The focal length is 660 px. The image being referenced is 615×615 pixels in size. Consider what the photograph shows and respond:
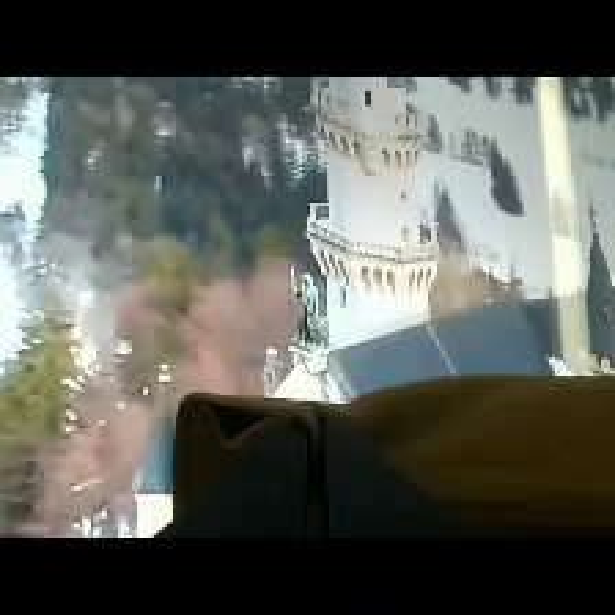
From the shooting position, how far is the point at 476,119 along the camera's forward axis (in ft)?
1.343

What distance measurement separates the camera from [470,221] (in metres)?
0.384

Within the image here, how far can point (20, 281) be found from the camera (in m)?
0.281

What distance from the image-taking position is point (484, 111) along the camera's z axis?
41.4 centimetres

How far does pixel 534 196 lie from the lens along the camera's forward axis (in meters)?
0.408

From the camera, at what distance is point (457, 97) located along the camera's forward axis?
1.341 feet

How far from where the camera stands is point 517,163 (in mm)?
412

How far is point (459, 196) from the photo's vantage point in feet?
1.268

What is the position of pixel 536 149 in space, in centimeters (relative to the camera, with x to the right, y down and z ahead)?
(16.0, -10.8, 42.1)

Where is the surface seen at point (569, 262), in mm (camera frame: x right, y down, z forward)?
(173, -34, 403)

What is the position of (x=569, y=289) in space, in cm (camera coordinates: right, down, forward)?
(17.0, -1.7, 39.6)

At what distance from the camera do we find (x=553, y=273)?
0.395m
